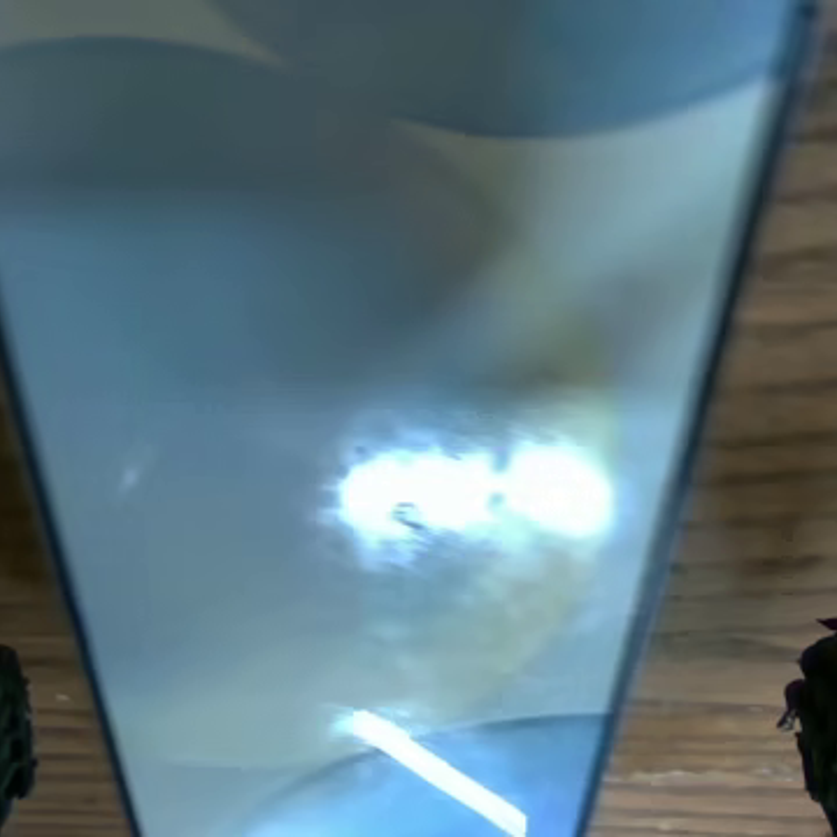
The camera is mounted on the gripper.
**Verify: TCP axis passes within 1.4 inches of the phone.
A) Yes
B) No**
B

